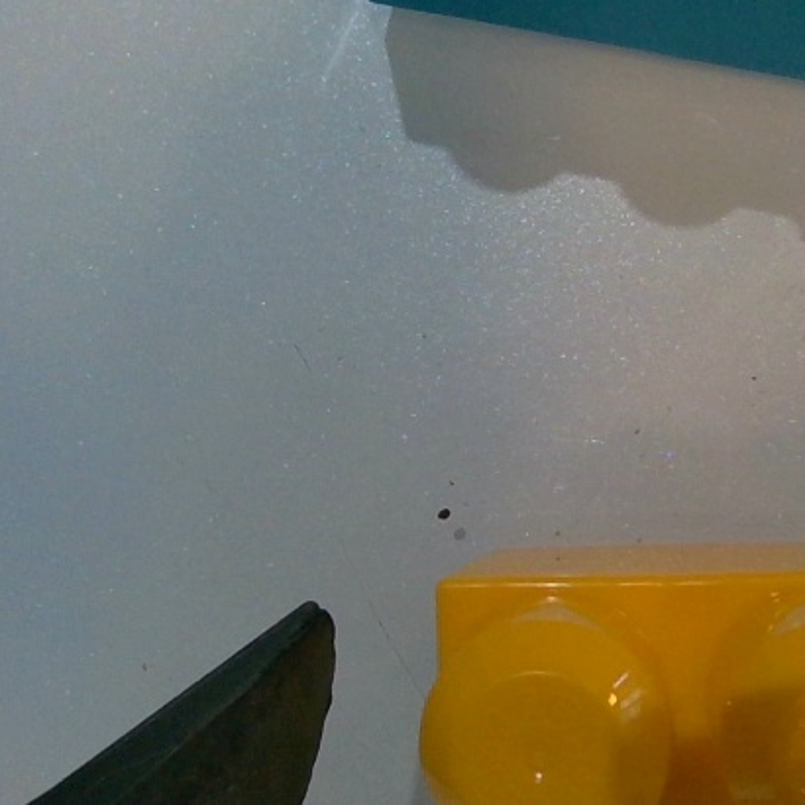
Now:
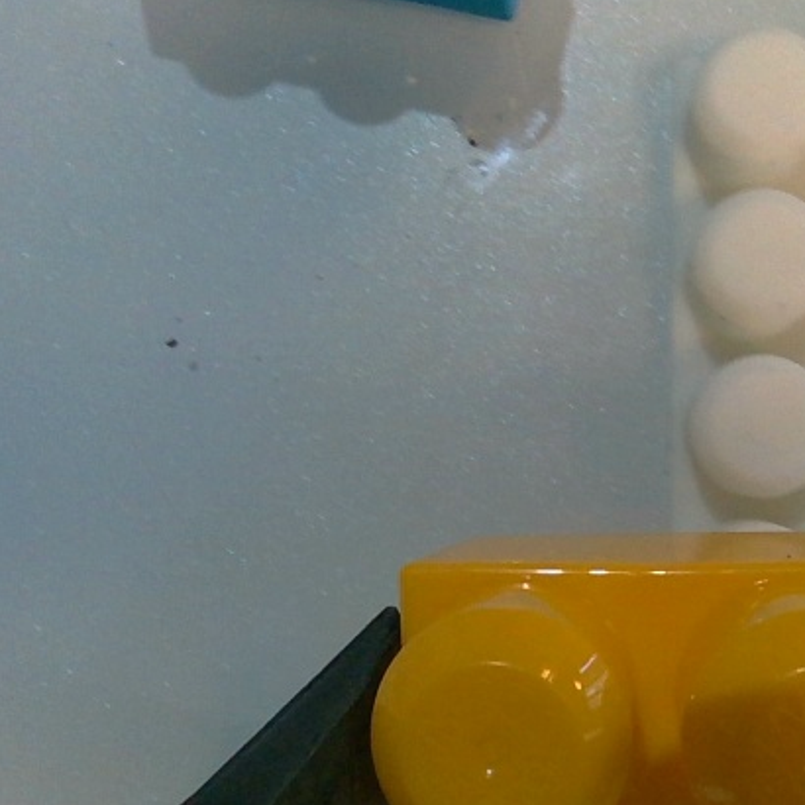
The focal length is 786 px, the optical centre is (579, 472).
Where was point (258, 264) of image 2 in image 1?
[540, 406]
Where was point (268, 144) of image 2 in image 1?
[553, 250]
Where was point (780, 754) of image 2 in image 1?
moved
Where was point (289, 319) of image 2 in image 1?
[581, 478]
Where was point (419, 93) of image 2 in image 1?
[752, 187]
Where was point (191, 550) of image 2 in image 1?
hidden
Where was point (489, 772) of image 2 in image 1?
moved
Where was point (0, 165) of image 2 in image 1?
[214, 275]
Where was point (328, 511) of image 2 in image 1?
hidden
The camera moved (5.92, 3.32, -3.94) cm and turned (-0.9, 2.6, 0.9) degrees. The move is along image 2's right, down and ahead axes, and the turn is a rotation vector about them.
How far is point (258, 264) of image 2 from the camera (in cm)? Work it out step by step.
Same point in image 1: (540, 406)
Lens distortion: small
With the camera's turn undone = (540, 406) rotated by (0.9, -2.6, -0.9) degrees = (503, 394)
Disparity in x = 503 - 258 = 245 px
Pixels from centre = 503 - 579 = -76 px
Depth = (focal length × move right - pixels from centre × move ahead) / disparity = (786 × 5.92 - (-76) × (-3.94)) / 245 = (4653.12 - 299.44) / 245 = 4353.68 / 245 = 17.8 cm
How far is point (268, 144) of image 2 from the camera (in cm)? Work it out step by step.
Same point in image 1: (553, 250)
Lens distortion: small
With the camera's turn undone = (553, 250) rotated by (0.9, -2.6, -0.9) degrees = (513, 237)
Disparity in x = 513 - 268 = 245 px
Pixels from centre = 513 - 579 = -66 px
Depth = (focal length × move right - pixels from centre × move ahead) / disparity = (786 × 5.92 - (-66) × (-3.94)) / 245 = (4653.12 - 260.04) / 245 = 4393.08 / 245 = 17.9 cm
